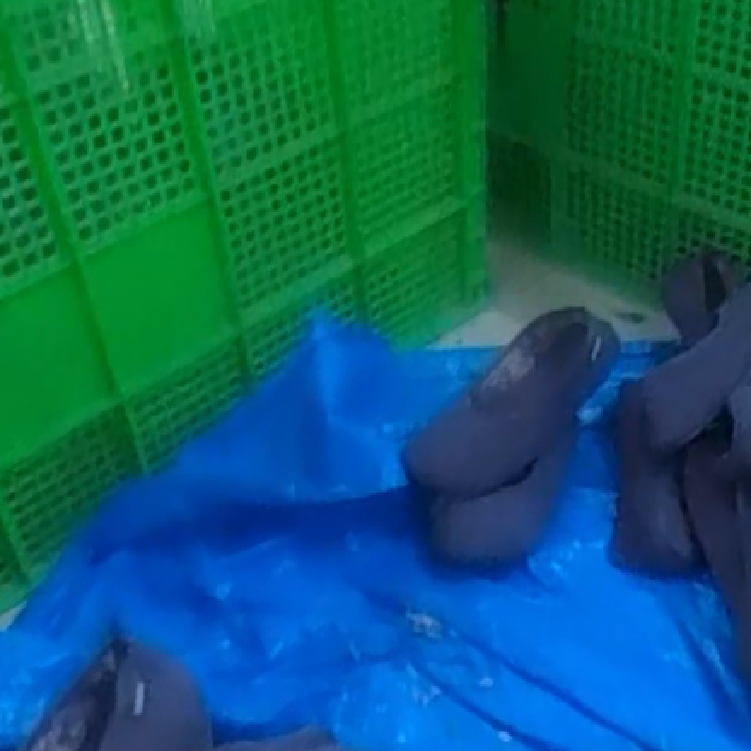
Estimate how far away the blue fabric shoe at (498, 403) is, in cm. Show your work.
Edges: (426, 494), (606, 322)
Real span across the line of sight ≈ 23.9 cm
Apparent span = √((606 − 426)² + (494 − 322)²) = 249 px
Focal length ≈ 1190 px
Depth = focal length × real span ÷ apparent span = 1190 × 23.9 ÷ 249 = 114.2 cm
